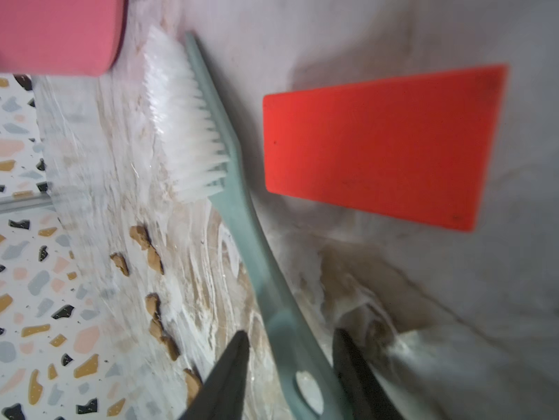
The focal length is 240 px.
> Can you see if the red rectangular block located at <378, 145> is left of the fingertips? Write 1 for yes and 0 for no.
0
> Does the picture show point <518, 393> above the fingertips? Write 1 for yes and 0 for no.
0
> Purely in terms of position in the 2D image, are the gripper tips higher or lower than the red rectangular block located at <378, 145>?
lower
